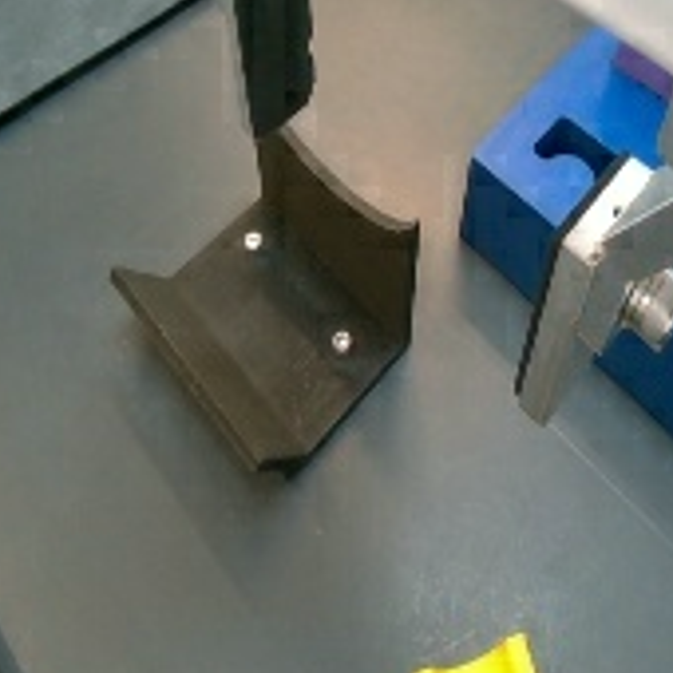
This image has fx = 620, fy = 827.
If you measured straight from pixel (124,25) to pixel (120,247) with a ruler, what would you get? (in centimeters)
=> My estimate is 15.3 centimeters.
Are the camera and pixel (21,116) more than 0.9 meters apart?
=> Nope
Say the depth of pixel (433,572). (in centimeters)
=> That's 28.8 centimeters.
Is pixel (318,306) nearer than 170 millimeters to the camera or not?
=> Nope
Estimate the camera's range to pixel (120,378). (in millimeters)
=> The camera is 342 millimeters from pixel (120,378).
